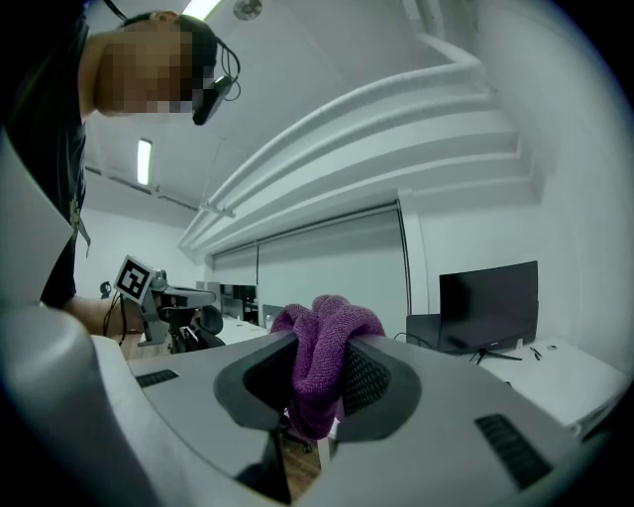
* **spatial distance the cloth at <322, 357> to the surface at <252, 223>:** 2.0m.
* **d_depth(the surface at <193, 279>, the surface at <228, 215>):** 1.3m.
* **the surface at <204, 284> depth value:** 2.2m.
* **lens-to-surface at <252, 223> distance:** 1.8m.
